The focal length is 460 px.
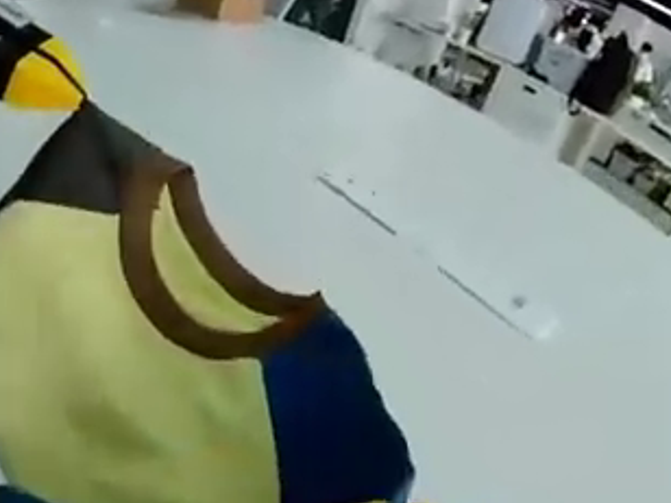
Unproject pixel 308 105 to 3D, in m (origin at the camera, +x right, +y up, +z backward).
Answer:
(-0.046, 0.230, -0.703)

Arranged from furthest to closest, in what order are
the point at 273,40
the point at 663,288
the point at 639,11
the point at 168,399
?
the point at 639,11, the point at 273,40, the point at 663,288, the point at 168,399

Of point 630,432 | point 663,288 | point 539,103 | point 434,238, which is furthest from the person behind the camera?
point 539,103

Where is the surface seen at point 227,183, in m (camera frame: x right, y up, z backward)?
(-0.108, 0.068, -0.451)

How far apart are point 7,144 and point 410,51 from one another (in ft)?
8.567

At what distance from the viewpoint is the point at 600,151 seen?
390.2 centimetres

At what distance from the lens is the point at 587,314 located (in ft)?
1.407

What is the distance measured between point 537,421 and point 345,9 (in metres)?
2.613

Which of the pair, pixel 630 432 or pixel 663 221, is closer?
pixel 630 432

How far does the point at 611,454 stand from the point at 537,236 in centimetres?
31.9

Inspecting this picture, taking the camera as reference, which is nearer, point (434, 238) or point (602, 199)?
point (434, 238)

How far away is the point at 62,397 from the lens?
0.202 metres

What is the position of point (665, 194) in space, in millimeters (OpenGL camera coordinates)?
(3106, 613, -3562)

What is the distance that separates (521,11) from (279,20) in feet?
4.359

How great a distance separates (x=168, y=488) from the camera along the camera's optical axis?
179 millimetres

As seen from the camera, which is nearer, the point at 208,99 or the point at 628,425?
the point at 628,425

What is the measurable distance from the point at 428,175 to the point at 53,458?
1.740 ft

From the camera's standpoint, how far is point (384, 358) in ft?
1.031

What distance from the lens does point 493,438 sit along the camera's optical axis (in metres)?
0.275

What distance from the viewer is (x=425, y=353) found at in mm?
327

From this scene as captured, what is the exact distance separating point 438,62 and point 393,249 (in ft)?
8.682

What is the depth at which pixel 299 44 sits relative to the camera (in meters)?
1.084

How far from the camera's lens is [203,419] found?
212 mm
